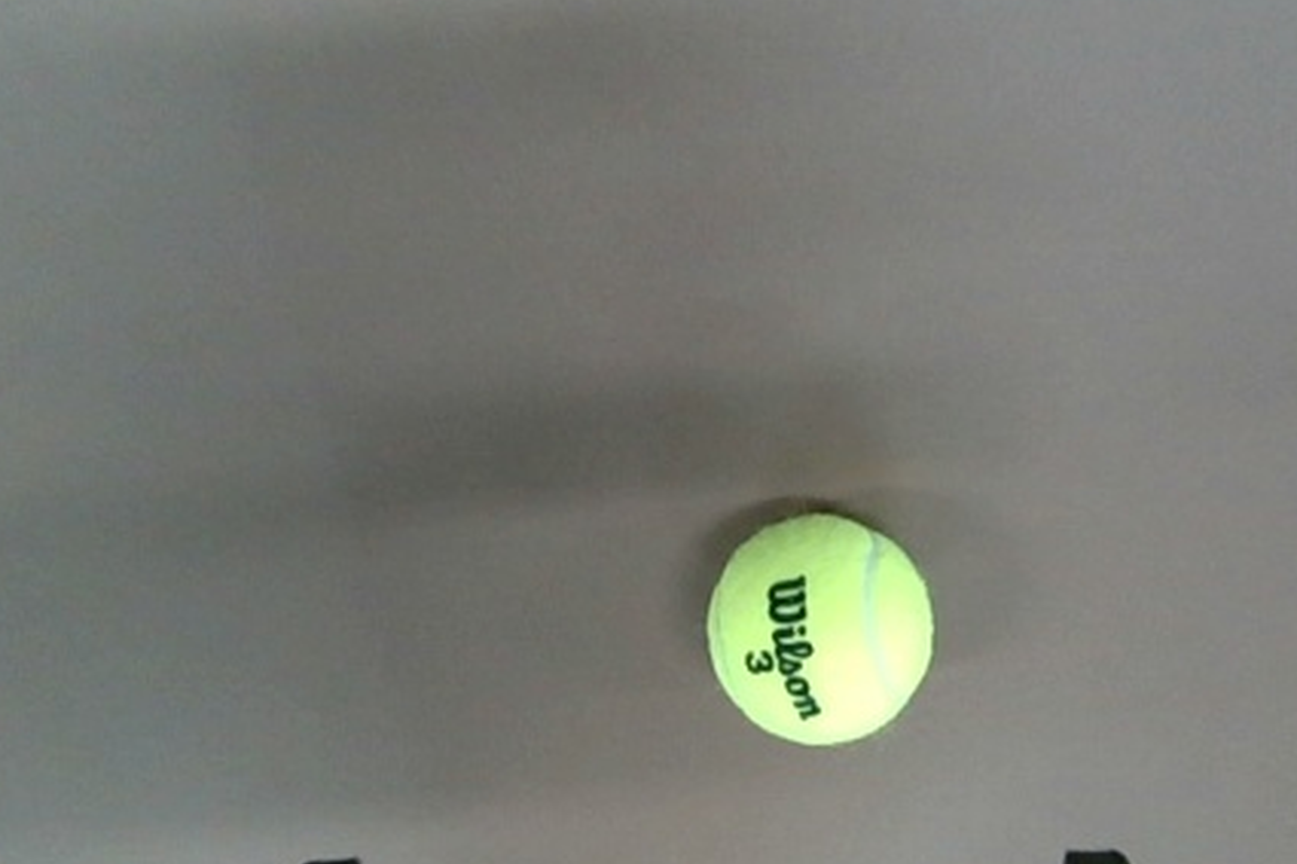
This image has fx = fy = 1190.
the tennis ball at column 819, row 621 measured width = 0.06 meters
